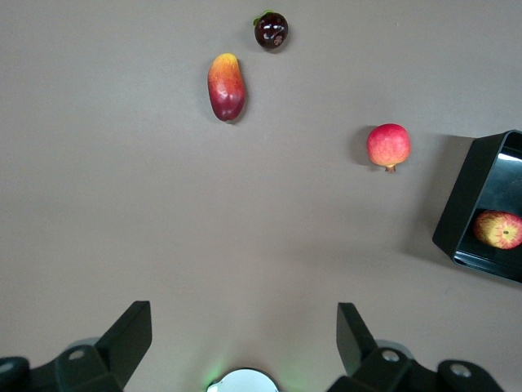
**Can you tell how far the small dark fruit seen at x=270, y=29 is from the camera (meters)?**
0.555 m.

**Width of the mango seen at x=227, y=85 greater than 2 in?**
Yes.

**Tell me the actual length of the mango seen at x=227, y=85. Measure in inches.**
4.7 in.

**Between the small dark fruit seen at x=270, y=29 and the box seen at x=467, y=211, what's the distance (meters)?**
0.468 m.

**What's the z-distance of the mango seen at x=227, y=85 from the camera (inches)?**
22.4 in.

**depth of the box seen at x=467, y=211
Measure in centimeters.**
54.2 cm.

